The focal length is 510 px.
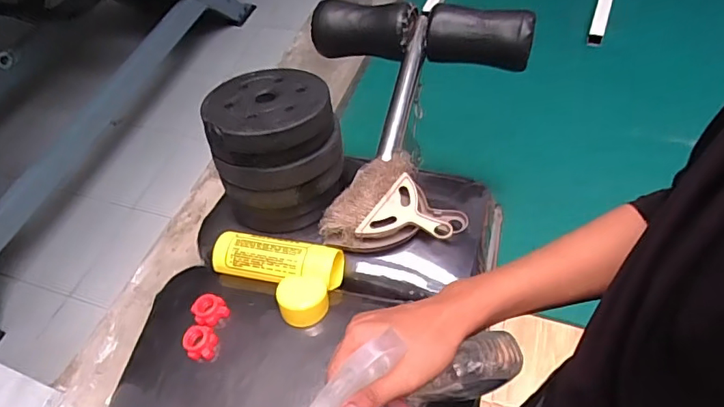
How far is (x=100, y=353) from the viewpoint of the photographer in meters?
1.331

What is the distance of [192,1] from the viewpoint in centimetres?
221.2

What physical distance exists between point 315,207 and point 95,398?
88.2 centimetres

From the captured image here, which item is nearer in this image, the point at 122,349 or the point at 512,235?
the point at 122,349

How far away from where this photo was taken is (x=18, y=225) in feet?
6.247

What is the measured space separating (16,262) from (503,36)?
1800mm

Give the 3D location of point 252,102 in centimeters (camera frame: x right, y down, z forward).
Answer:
(-15.2, -14.1, 71.3)

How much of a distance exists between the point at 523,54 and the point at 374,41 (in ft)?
1.071

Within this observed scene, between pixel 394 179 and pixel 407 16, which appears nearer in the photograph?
pixel 394 179

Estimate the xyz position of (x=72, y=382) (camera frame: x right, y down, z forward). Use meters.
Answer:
(-0.724, 0.447, 1.287)

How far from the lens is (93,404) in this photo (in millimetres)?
1252

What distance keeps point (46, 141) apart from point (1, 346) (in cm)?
80.9

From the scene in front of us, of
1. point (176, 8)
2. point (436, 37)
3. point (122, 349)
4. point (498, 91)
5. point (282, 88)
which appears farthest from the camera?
point (176, 8)

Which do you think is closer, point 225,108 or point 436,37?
point 225,108

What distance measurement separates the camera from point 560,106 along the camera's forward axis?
167.8 cm

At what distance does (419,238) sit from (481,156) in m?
0.954

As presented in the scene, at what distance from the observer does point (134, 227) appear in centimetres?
190.0

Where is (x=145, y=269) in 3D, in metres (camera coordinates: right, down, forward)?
(-0.624, 0.190, 1.480)

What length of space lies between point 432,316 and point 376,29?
35.76 inches

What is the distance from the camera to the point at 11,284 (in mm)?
1794

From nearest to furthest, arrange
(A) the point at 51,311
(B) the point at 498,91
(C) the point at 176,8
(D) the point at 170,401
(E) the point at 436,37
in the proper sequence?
(D) the point at 170,401
(E) the point at 436,37
(B) the point at 498,91
(A) the point at 51,311
(C) the point at 176,8

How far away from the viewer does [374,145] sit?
1.758 m

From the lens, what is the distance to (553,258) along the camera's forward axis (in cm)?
39.8
